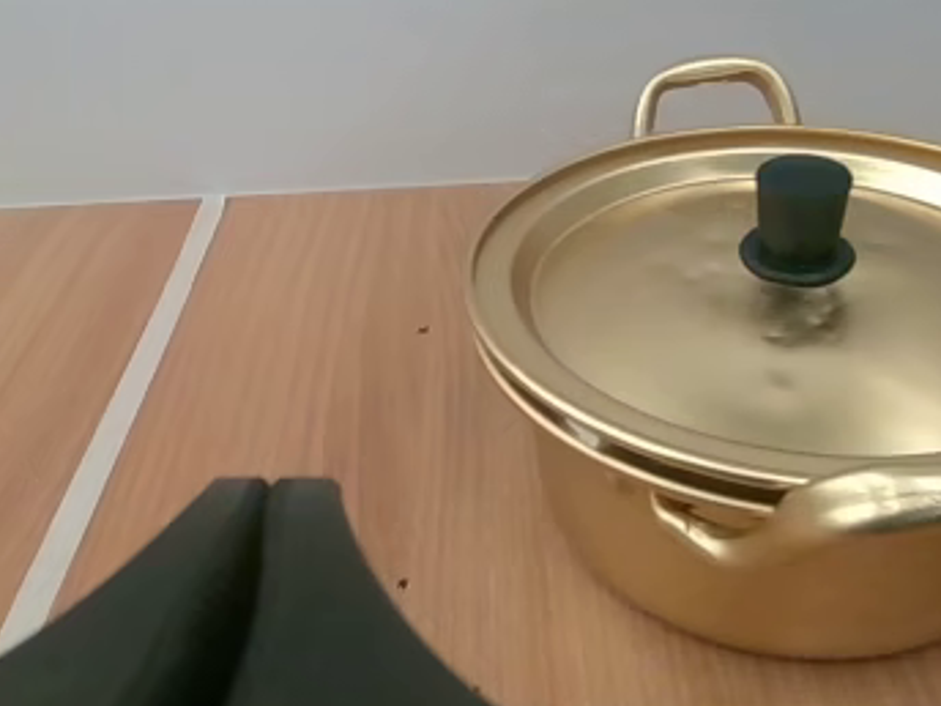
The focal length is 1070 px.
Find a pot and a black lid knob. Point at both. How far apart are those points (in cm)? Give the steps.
Pot: pixel (832, 370), depth ≈ 23.7 cm
Black lid knob: pixel (794, 247), depth ≈ 26.2 cm
Difference across the image ≈ 2.8 cm
Depth difference = 26.2 - 23.7 = 2.5 cm
Distance = √(difference across the image² + depth difference²) = √(2.8² + 2.5²) = 3.8 cm
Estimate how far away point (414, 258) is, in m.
0.443
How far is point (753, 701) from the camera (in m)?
0.250
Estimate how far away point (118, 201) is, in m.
0.519
